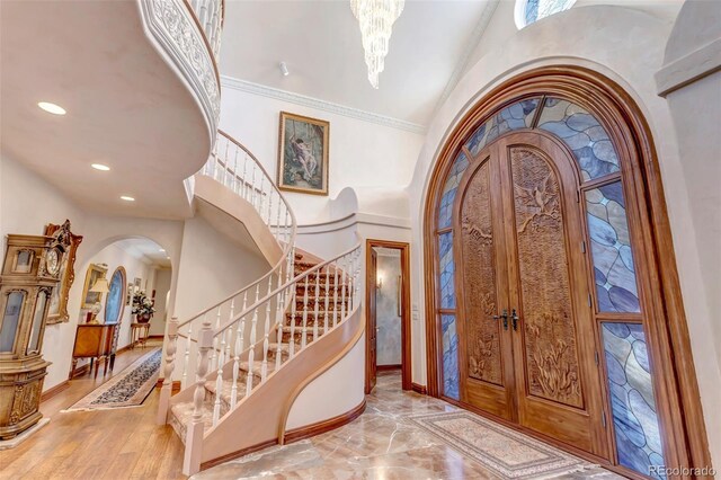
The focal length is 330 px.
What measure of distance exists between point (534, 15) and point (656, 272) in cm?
468

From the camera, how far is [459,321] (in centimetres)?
393

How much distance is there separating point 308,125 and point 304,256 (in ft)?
9.22

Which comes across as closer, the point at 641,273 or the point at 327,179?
the point at 641,273

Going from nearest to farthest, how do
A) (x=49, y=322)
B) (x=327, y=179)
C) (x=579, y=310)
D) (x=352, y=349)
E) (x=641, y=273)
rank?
(x=641, y=273) → (x=579, y=310) → (x=352, y=349) → (x=49, y=322) → (x=327, y=179)

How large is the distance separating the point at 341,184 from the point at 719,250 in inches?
220

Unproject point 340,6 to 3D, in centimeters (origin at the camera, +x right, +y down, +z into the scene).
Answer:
(-32, -384, 541)

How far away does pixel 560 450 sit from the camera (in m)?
2.68

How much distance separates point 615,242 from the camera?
250 cm

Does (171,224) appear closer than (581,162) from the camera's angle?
No

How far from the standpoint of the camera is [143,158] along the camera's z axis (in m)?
3.00

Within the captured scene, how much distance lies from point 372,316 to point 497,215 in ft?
6.94

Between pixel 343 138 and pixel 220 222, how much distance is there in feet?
10.5

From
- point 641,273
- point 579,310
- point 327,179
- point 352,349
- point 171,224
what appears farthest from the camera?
point 327,179

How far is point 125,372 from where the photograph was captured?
5.87 meters

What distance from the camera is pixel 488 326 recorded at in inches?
140

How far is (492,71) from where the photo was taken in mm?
3646

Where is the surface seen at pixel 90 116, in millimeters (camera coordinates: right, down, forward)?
(-1916, -876, 2338)

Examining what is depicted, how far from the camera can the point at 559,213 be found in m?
2.95

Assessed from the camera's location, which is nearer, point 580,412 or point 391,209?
point 580,412

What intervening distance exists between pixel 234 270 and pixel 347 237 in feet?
6.44

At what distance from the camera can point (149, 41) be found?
169cm

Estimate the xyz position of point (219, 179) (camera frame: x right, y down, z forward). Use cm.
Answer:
(-205, -87, 477)
